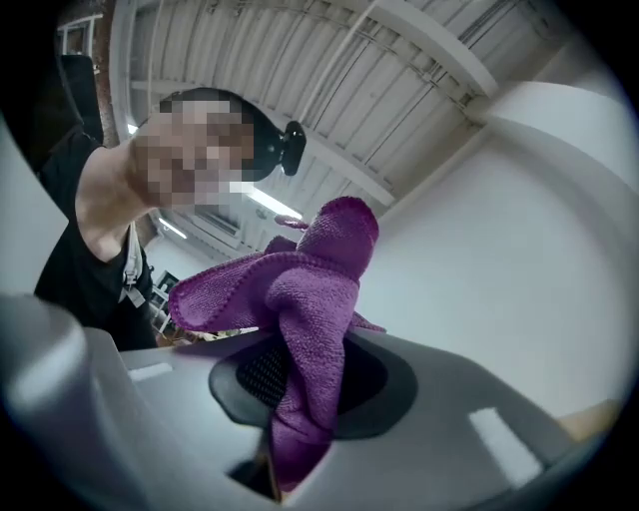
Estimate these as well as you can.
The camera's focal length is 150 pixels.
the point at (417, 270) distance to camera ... 39.9 inches.
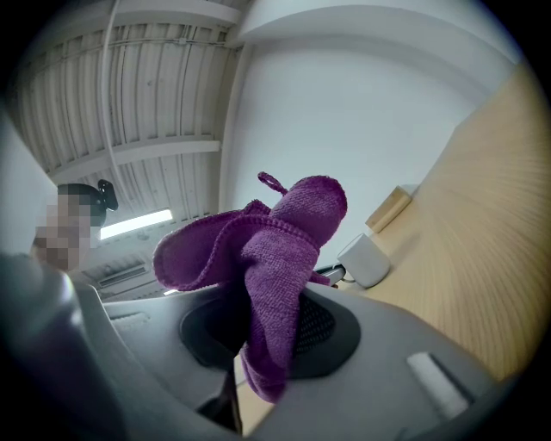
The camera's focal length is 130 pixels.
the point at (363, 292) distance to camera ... 7.9 inches.
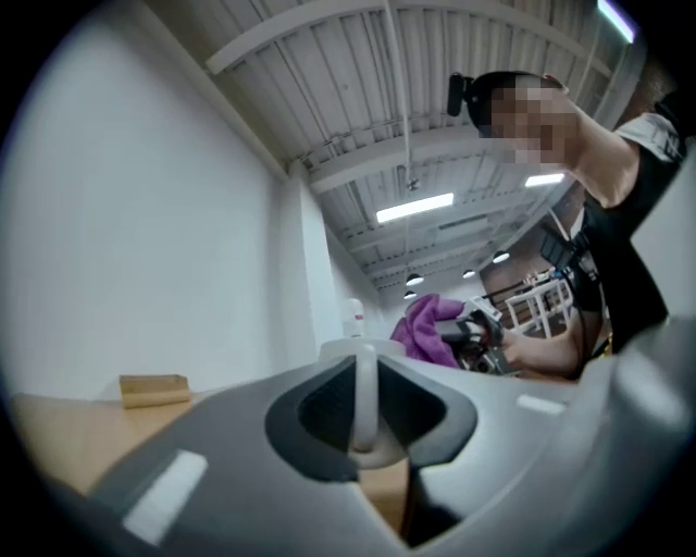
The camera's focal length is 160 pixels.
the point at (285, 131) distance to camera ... 49.6 inches.
